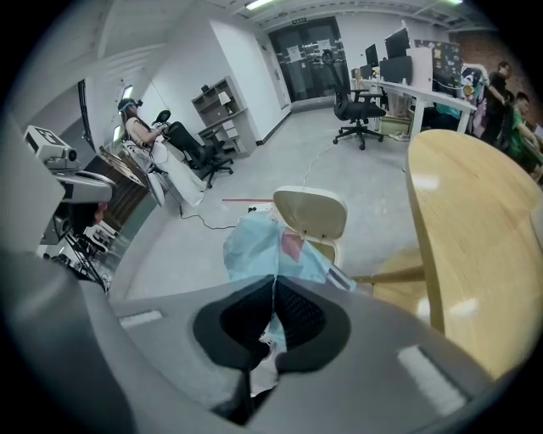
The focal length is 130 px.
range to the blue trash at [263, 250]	13.8 centimetres
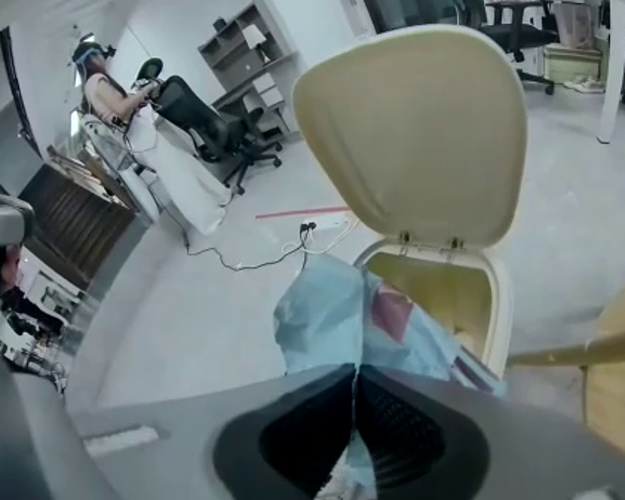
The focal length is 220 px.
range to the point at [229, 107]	211.7 centimetres
